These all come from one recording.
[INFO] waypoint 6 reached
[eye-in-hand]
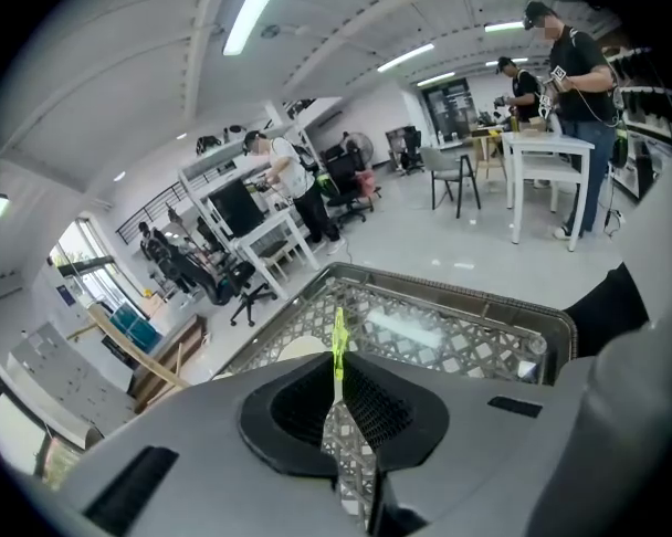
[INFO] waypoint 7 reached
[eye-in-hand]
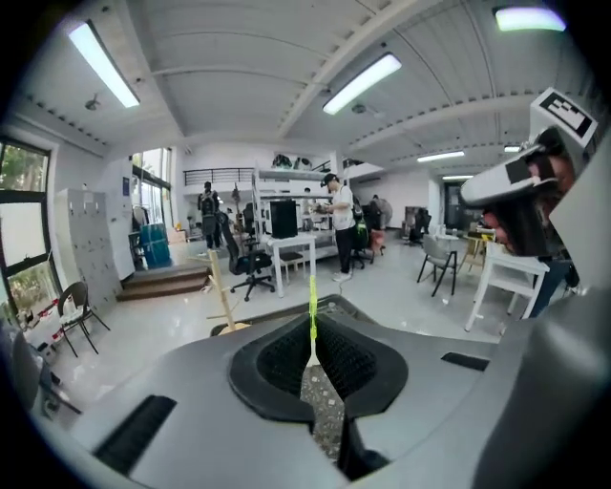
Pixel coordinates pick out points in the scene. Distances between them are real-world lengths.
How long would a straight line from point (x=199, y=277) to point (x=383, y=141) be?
Looks like 16.6 feet.
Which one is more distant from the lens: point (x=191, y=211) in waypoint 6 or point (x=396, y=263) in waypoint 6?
Point (x=191, y=211) in waypoint 6 is more distant.
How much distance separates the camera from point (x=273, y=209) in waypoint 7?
5.7 feet from the camera.
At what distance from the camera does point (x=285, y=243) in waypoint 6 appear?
Around 6.6 feet.
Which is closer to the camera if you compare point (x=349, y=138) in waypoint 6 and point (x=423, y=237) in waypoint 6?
Point (x=423, y=237) in waypoint 6, by the look of it.
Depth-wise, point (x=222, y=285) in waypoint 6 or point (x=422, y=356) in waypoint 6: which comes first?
Point (x=422, y=356) in waypoint 6, it seems.
